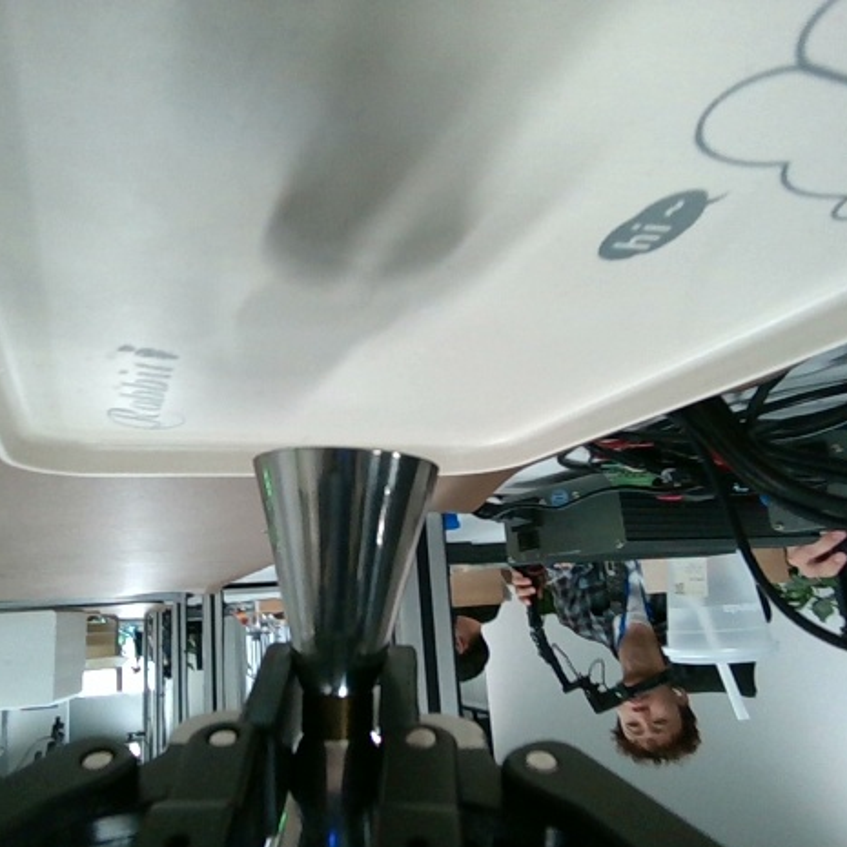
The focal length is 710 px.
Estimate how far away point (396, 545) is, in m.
0.140
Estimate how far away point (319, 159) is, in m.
0.118
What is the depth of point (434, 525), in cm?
54.8
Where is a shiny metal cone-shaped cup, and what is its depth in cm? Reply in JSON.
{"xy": [346, 509], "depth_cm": 13.4}
